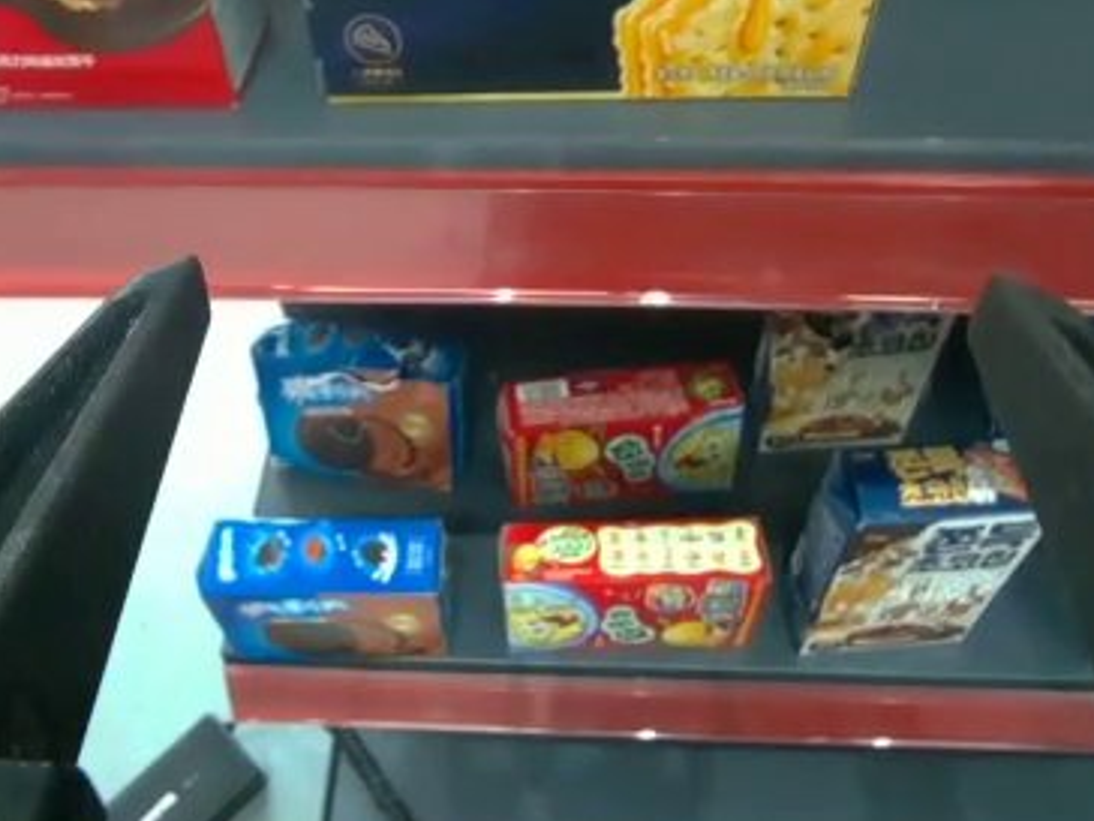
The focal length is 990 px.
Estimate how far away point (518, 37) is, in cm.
26.6
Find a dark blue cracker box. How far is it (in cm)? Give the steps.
Position in the image: (320, 587)
Endpoints: (202, 590), (440, 590)
Size in pixels = 440 - 202 = 238 px
True size ≈ 12.3 cm
Distance from the camera = focal length · true size / size in pixels = 990 · 12.3 / 238 = 51.2 cm
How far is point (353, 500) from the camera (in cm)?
62.1
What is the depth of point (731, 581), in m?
0.510
